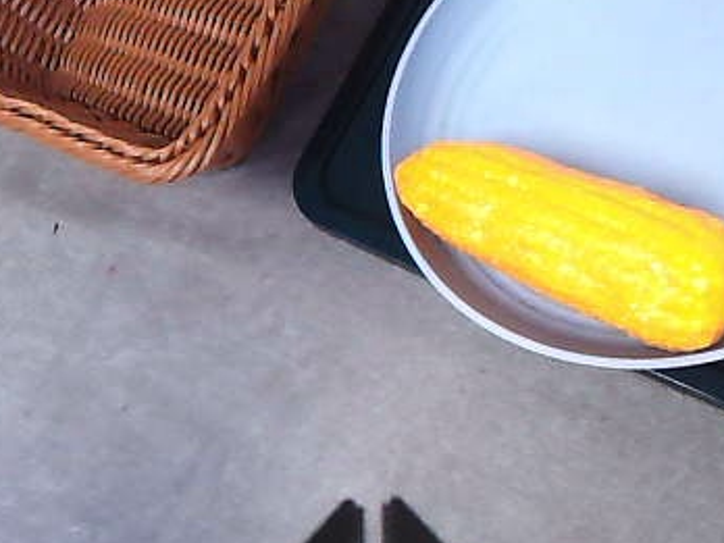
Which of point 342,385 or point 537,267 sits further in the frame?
point 342,385

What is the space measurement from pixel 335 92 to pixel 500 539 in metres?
0.21

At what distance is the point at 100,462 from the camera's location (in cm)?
40.0

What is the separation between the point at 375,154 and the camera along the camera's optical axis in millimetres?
401

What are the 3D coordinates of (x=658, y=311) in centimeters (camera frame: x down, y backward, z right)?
(1.2, -28.9, 9.2)

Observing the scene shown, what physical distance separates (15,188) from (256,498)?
21.7 cm

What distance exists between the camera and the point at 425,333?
0.37 meters

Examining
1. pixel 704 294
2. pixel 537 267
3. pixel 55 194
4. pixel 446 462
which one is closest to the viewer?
pixel 704 294

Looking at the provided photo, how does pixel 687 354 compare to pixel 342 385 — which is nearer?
pixel 687 354

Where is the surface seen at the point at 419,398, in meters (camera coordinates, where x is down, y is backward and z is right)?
(0.049, -0.358, 0.022)

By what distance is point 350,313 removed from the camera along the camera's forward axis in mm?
382

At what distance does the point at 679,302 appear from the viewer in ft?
0.94

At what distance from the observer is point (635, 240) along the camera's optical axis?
294 mm

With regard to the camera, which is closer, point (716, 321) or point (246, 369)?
point (716, 321)

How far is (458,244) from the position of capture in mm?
337

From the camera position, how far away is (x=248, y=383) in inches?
15.27

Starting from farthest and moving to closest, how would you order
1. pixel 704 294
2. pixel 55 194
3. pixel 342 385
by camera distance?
pixel 55 194 > pixel 342 385 > pixel 704 294

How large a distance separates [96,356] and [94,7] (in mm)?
189

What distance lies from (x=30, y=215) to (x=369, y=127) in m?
0.18

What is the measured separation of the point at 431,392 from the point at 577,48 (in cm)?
15.0

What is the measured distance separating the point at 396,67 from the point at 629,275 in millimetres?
166

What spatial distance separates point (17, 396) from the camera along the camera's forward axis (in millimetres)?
429

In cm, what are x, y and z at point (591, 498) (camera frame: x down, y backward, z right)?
(7.9, -32.2, 8.0)
